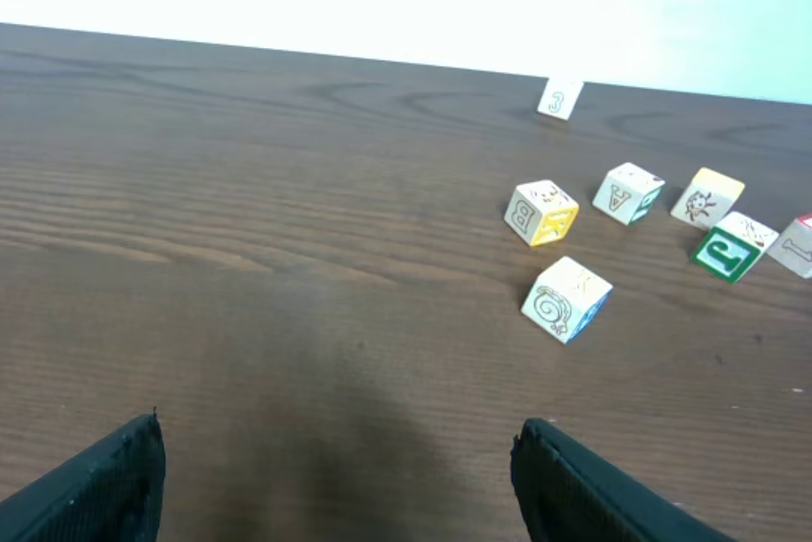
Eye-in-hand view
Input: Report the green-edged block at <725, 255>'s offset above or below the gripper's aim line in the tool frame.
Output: 2.2 in down.
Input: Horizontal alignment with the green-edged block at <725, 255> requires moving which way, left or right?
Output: Right.
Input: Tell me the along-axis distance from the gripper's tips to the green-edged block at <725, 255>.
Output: 8.5 in.
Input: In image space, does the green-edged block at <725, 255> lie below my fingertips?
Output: No.
